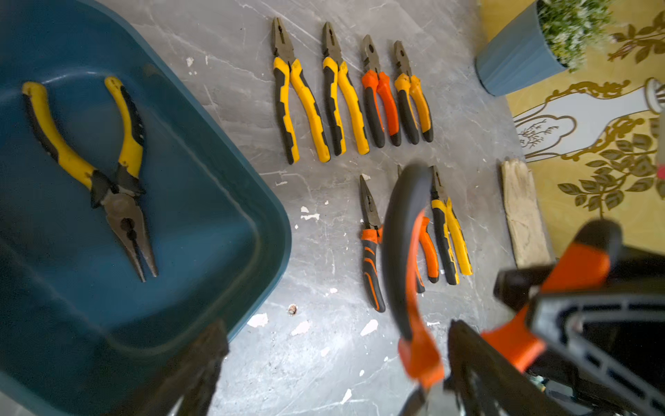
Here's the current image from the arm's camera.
### Does the yellow-and-black plier at pixel x=446, y=224 lie left or right of the jaws?
Right for the yellow-and-black plier at pixel x=446, y=224.

### Does the orange-and-black plier at pixel x=375, y=78 lie left or right of the jaws?
Right for the orange-and-black plier at pixel x=375, y=78.

### Does the dark teal plastic tub at pixel x=93, y=328 lie left or right of the jaws?
Left for the dark teal plastic tub at pixel x=93, y=328.

### Does the pliers at pixel x=116, y=194 lie left or right of the jaws?
Left for the pliers at pixel x=116, y=194.

### What is the depth gap between the gripper fingertips and the dark teal plastic tub at pixel x=93, y=328, along the approach direction only, in mm?
The dark teal plastic tub at pixel x=93, y=328 is 52 millimeters ahead.

### In the end effector frame, what up/down move lines me up with the orange-and-black plier at pixel x=375, y=78, in mm?
Target offset 84 millimeters up.

### How far to go forward till I'm level with the orange-and-black plier at pixel x=375, y=78, in mm?
Estimated 314 millimeters.

